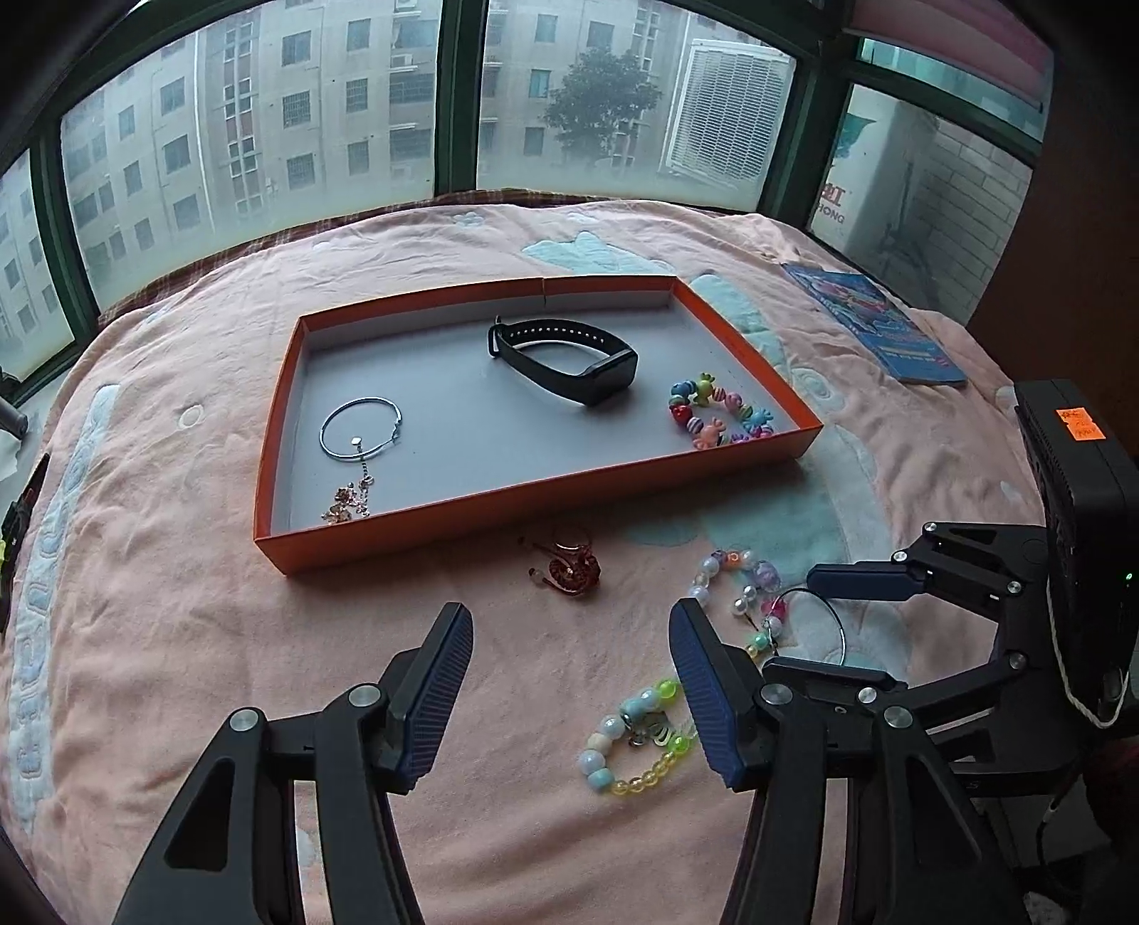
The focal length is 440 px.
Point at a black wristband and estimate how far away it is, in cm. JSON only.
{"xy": [611, 373], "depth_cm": 24.6}
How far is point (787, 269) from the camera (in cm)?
46.1
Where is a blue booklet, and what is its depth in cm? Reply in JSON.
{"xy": [907, 354], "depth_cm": 37.0}
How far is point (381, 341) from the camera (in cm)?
27.8
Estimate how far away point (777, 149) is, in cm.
57.0
